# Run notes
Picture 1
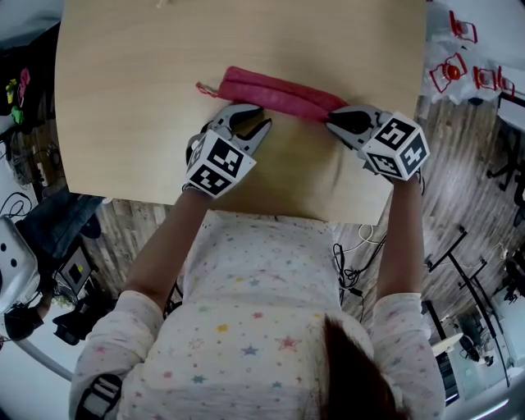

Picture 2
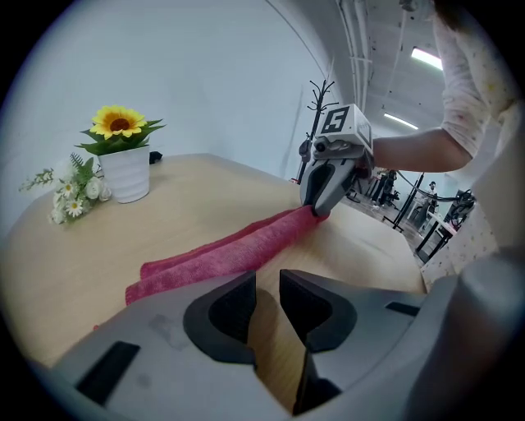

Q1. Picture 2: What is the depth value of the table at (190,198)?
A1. 222 mm.

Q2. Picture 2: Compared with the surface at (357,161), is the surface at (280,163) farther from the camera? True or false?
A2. True.

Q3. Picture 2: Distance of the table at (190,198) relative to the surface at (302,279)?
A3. 235 mm.

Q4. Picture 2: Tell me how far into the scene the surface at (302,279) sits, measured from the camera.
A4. 88 mm.

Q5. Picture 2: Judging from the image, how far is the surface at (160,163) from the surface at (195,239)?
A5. 492 mm.

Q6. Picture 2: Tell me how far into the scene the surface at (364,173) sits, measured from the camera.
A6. 173 mm.

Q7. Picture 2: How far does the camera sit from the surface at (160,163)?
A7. 408 mm.

